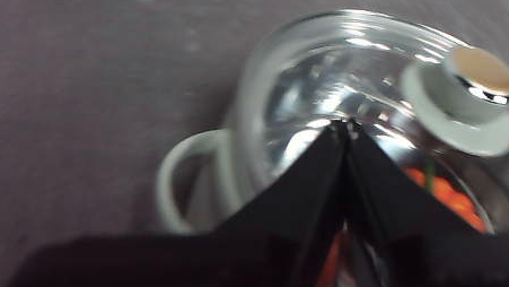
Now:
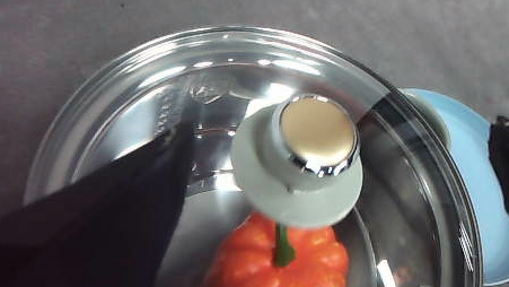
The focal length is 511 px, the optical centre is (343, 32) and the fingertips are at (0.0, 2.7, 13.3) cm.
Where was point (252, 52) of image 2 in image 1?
[410, 45]
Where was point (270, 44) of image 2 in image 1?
[425, 42]
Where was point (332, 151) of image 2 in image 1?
[494, 86]
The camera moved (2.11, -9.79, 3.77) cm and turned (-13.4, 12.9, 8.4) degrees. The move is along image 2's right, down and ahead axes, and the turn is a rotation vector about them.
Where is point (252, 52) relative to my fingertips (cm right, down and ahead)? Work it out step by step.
Same point in image 1: (410, 45)
Lens distortion: small
Corrected for the turn = (410, 45) rotated by (13.4, -12.9, -8.4) degrees = (287, -78)
Disparity in y = -78 - 52 = -130 px
Pixels from centre = -78 - 32 = -110 px
Depth = (focal length * move down - pixels from centre * move ahead) / disparity = (511 * (-9.79) - (-110) * 3.77) / (-130) = (-5002.69 - (-414.7)) / (-130) = -4587.99 / (-130) = 35.3 cm
Right of the camera = (x - centre x) * depth / focal length = (252 - 343) * 35.3 / 511 = -6.3 cm
Down from the camera = (y - centre y) * depth / focal length = (52 - 32) * 35.3 / 511 = 1.4 cm
Offset = (right, down, depth) - fingertips = (-6.3, 1.4, 35.3) - (0.0, 2.7, 13.3) = (-6.3, -1.3, 22.0) cm
Between the fingers? no
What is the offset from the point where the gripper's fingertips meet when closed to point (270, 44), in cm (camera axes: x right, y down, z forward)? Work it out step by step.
Same point in image 1: (425, 42)
Lens distortion: small
Corrected for the turn = (425, 42) rotated by (13.4, -12.9, -8.4) degrees = (301, -83)
Disparity in y = -83 - 44 = -127 px
Pixels from centre = -83 - 32 = -115 px
Depth = (focal length * move down - pixels from centre * move ahead) / disparity = (511 * (-9.79) - (-115) * 3.77) / (-127) = (-5002.69 - (-433.55)) / (-127) = -4569.14 / (-127) = 36.0 cm
Right of the camera = (x - centre x) * depth / focal length = (270 - 343) * 36.0 / 511 = -5.1 cm
Down from the camera = (y - centre y) * depth / focal length = (44 - 32) * 36.0 / 511 = 0.8 cm
Offset = (right, down, depth) - fingertips = (-5.1, 0.8, 36.0) - (0.0, 2.7, 13.3) = (-5.1, -1.9, 22.7) cm
Between the fingers? no
